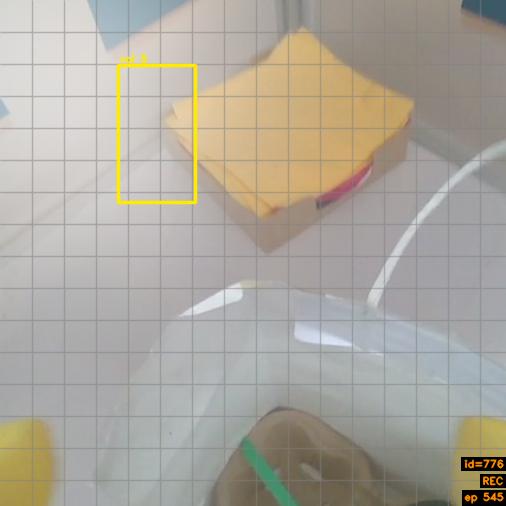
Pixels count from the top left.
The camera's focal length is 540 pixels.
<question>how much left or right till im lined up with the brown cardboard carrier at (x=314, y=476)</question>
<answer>right: 5.5cm</answer>
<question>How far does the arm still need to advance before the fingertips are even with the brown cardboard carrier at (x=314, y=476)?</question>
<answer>about 24.8cm</answer>
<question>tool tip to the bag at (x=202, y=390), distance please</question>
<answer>about 19.1cm</answer>
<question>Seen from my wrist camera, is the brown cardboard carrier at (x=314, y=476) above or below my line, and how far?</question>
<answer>down: 29.2cm</answer>
